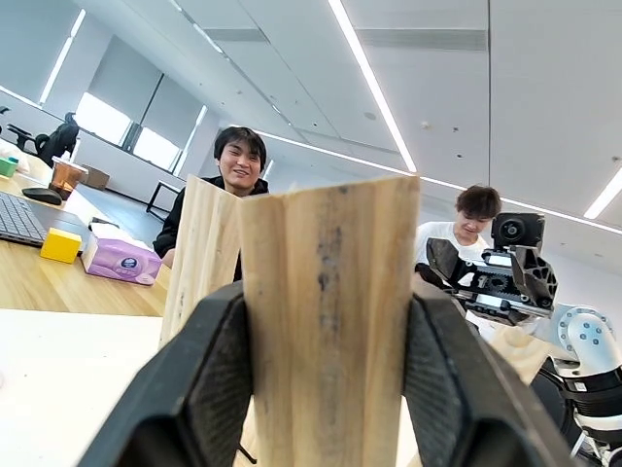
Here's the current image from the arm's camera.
estimated depth of the spot at column 239, row 338: 7.4cm
estimated depth of the spot at column 239, row 354: 7.4cm
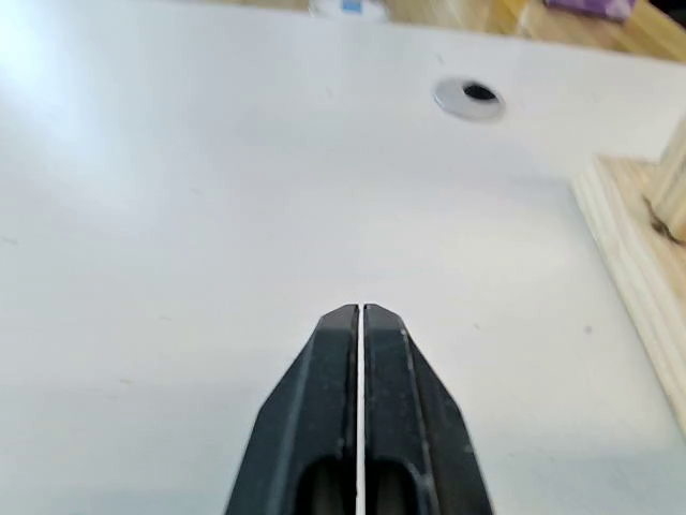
estimated depth of the spot at column 483, row 105: 28.6cm
estimated depth of the spot at column 627, row 371: 16.0cm
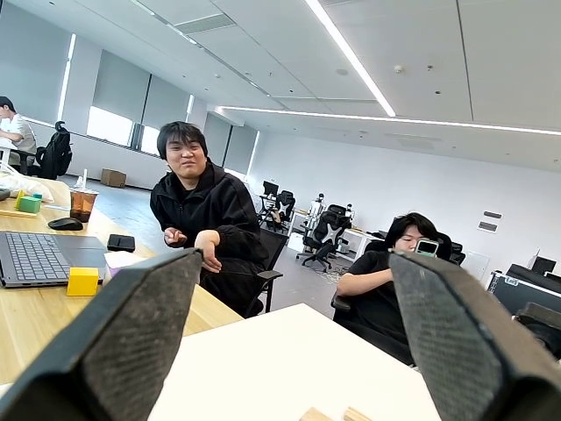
estimated depth of the spot at column 406, row 259: 8.0cm
estimated depth of the spot at column 447, row 276: 6.5cm
